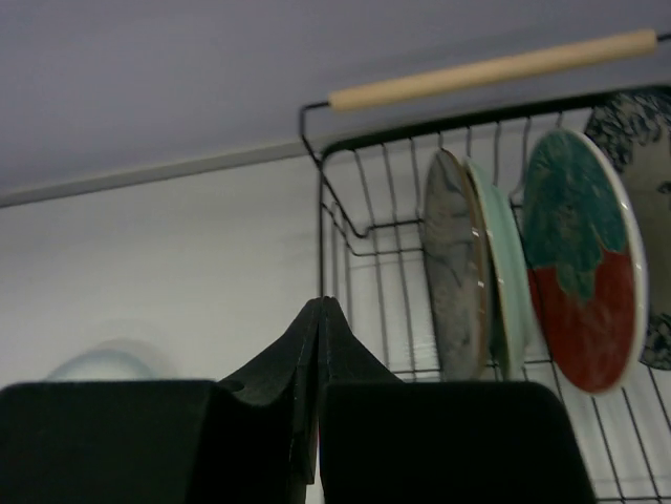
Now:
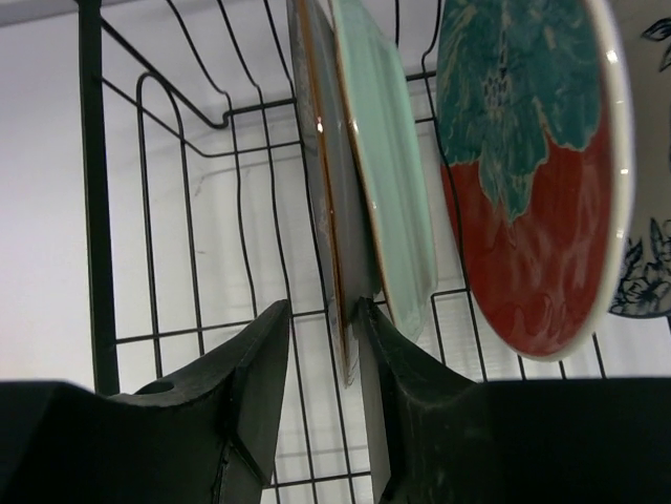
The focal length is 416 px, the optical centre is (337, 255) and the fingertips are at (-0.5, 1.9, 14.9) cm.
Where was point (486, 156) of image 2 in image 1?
[561, 261]
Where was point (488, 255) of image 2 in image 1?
[565, 332]
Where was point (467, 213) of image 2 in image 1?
[547, 302]
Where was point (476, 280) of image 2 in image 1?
[557, 352]
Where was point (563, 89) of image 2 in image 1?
[607, 219]
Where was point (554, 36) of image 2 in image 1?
[598, 190]
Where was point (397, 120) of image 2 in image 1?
[513, 234]
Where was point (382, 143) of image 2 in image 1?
[507, 245]
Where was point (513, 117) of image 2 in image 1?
[578, 235]
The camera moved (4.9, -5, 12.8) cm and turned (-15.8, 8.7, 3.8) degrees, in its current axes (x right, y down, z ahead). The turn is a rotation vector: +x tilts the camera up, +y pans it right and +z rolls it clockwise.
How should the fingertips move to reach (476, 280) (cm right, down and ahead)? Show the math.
In image 1: (557, 352)
Lens distortion: small
Without the rotation = (557, 352) rotated by (15.8, -8.7, -3.8) degrees = (480, 222)
Disparity in y = 222 − 280 = -58 px
Pixels from centre = 222 − 255 = -33 px
Depth = (focal length × move down − pixels from centre × move ahead) / disparity = (416 × (-5) − (-33) × 12.8) / (-58) = (-2080 − (-422.4)) / (-58) = -1657.6 / (-58) = 28.6 cm
Right of the camera = (x − centre x) × depth / focal length = (476 − 337) × 28.6 / 416 = 9.6 cm
Down from the camera = (y − centre y) × depth / focal length = (280 − 255) × 28.6 / 416 = 1.7 cm
Offset = (right, down, depth) − fingertips = (9.6, 1.7, 28.6) − (-0.5, 1.9, 14.9) = (10.1, -0.2, 13.7) cm
Between the fingers? no
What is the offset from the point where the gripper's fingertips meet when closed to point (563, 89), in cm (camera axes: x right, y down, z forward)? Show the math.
In image 1: (607, 219)
Lens distortion: small, but the shift is too small to rely on once the turn is undone
Depth by eye ≈ 16.5 cm
Right of the camera = (x − centre x) × depth / focal length = (563 − 337) × 16.5 / 416 = 9.0 cm
Down from the camera = (y − centre y) × depth / focal length = (89 − 255) × 16.5 / 416 = -6.6 cm
Offset = (right, down, depth) − fingertips = (9.0, -6.6, 16.5) − (-0.5, 1.9, 14.9) = (9.5, -8.5, 1.6) cm
Between the fingers? no
